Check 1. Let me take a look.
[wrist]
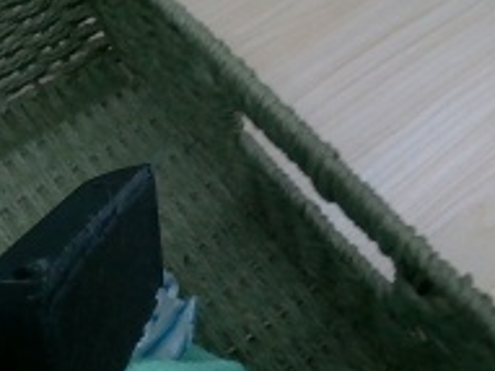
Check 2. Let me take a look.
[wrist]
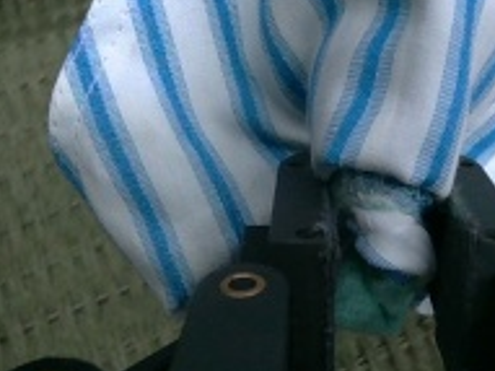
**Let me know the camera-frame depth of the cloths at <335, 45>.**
0.082 metres

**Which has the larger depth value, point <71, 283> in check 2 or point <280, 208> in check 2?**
point <71, 283> in check 2

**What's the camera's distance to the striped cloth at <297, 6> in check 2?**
0.087 metres

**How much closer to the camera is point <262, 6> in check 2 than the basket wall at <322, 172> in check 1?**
0.058 metres

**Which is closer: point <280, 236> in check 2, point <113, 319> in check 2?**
point <280, 236> in check 2

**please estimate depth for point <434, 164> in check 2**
0.079 metres

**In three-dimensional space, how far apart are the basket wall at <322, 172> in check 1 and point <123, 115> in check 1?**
0.184 metres

